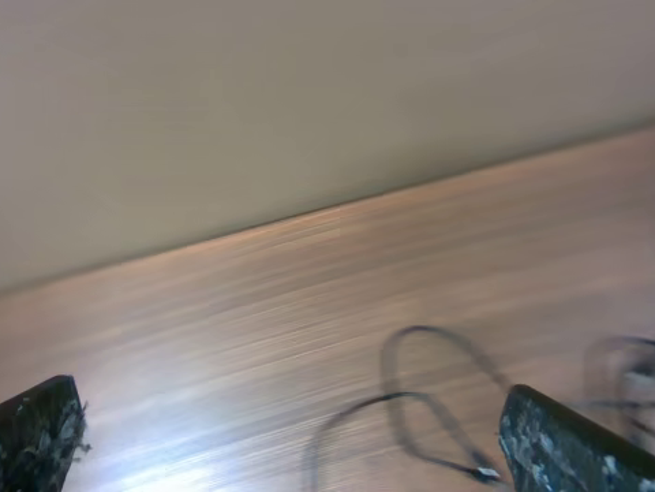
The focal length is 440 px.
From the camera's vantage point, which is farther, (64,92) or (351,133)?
(351,133)

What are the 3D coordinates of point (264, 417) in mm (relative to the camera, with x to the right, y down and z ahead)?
(-64, 172, 439)

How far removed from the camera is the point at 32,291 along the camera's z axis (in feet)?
1.833

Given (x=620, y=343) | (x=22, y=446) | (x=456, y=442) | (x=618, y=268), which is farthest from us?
(x=618, y=268)

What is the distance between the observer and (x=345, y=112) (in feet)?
1.458

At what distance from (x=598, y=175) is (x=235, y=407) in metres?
0.482

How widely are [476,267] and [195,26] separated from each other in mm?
361

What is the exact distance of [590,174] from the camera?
1.744ft

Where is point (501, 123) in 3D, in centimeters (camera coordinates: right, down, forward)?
(19.2, -13.6, 50.4)

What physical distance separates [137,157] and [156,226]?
0.369ft

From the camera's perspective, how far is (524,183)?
21.17 inches

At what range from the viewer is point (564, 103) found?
498mm

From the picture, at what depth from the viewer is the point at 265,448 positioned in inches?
16.64

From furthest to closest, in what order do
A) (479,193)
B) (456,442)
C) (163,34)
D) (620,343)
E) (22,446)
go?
(479,193) → (620,343) → (456,442) → (163,34) → (22,446)

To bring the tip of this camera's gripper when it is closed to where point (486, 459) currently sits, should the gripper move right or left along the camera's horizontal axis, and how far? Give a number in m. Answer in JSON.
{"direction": "right", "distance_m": 0.146}

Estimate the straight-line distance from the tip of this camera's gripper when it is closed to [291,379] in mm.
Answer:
376

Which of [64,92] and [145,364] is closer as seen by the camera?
[64,92]

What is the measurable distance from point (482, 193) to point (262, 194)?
261 millimetres

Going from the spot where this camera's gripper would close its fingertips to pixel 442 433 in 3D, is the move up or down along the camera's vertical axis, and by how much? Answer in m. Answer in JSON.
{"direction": "down", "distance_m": 0.138}

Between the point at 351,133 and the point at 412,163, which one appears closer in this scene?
the point at 351,133

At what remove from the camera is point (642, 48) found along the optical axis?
458mm

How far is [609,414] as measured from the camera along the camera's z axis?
0.402 m

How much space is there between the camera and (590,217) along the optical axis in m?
0.503

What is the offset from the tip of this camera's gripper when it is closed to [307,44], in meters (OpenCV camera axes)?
(-0.010, -0.204, 0.277)

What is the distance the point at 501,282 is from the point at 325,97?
26.3 cm

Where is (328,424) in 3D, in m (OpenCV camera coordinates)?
(0.000, 0.172, 0.428)

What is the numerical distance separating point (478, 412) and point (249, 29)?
389mm
